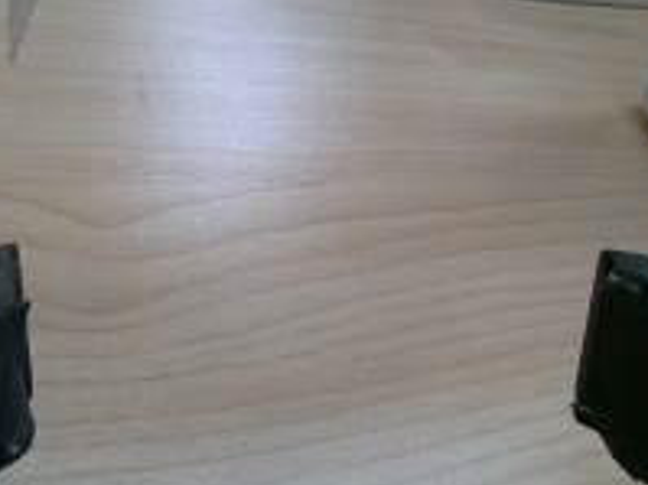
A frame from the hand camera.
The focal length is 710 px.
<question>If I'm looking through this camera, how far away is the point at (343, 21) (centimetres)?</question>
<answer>25.7 centimetres</answer>
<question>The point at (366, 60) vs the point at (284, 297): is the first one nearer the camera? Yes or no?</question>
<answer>No</answer>
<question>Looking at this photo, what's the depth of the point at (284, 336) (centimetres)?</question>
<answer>15.1 centimetres</answer>
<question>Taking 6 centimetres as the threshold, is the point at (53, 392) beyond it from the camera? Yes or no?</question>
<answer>Yes</answer>
